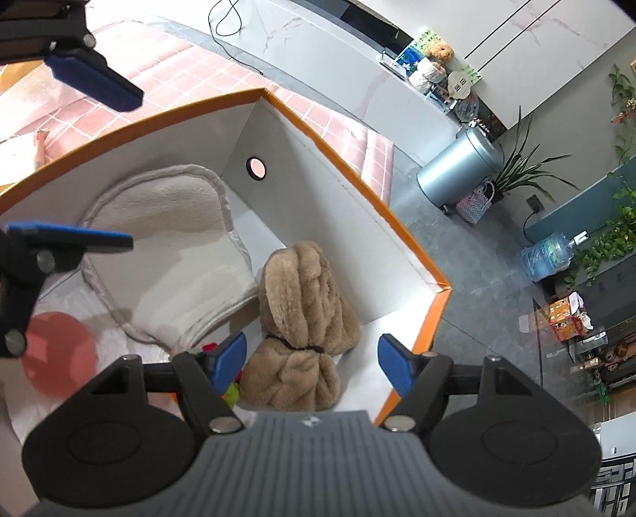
The surface at (181, 315) has a depth from the camera of 20.0 cm.
The brown plush located at (304, 318) appears at a camera distance of 19.4 cm.
The surface at (487, 183) is at a depth of 137.0 cm.
Measured from the camera, the surface at (185, 182) is 18.7 cm away.
In this image, the depth of the box located at (401, 226) is roughly 20.8 cm.
Comparing how far the surface at (237, 67) and the surface at (276, 63) are from the camera, the nearer is the surface at (237, 67).
